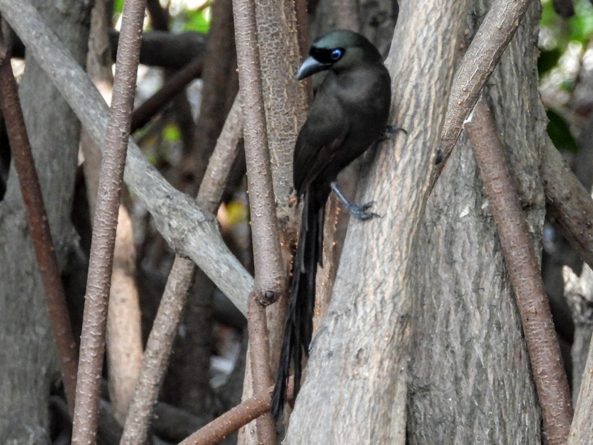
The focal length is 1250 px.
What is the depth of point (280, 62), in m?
1.011
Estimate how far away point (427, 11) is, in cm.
86.0
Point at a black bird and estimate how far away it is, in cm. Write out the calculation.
Pixel: (322, 163)
Opposite edges: (277, 415), (355, 32)
Span in the image = √((355 − 277)² + (415 − 32)²) = 391 px
Physical span ≈ 30.5 cm
Distance = focal length × physical span ÷ span in the image = 1250 × 30.5 ÷ 391 = 97.5 cm
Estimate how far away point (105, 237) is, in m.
0.953
